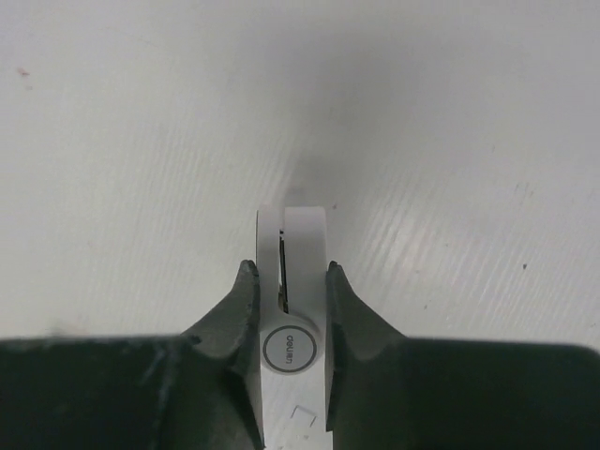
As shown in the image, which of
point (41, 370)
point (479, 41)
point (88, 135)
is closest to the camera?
point (41, 370)

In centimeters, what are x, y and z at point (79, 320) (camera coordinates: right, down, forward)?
(-12.5, 5.2, 20.3)

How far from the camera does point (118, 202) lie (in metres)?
0.189

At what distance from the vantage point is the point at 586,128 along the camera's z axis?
0.546 feet

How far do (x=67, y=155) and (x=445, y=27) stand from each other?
19.5 centimetres

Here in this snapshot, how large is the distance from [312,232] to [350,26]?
0.098 meters

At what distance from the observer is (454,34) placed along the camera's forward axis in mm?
164

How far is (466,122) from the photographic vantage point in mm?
170

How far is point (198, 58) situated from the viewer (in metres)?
0.174

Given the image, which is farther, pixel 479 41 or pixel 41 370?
pixel 479 41

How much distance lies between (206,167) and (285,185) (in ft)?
0.133

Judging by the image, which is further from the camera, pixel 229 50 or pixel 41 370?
pixel 229 50

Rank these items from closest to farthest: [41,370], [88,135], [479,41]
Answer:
[41,370]
[479,41]
[88,135]

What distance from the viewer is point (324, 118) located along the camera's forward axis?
0.174 m

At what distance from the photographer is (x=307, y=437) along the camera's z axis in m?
0.205

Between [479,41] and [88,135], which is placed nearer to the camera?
[479,41]

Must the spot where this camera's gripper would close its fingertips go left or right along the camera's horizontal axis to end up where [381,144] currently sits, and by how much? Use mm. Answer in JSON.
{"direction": "right", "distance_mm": 40}

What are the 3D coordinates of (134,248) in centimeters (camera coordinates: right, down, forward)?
(-8.9, 1.1, 19.3)

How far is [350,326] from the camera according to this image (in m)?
0.084

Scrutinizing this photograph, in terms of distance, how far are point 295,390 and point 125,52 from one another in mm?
195

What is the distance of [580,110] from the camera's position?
0.542ft

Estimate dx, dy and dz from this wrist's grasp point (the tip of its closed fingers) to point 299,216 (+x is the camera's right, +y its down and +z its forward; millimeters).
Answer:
(1, -22, -1)

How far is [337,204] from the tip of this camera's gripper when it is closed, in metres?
0.047

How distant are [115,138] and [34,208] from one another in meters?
0.061

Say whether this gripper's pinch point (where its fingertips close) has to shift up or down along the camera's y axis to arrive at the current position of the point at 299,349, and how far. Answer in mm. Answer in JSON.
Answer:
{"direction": "down", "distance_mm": 29}

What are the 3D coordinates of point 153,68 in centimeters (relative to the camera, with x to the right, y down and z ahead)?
(-7.2, -7.7, 17.6)

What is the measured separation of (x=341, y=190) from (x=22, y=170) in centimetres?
16.8
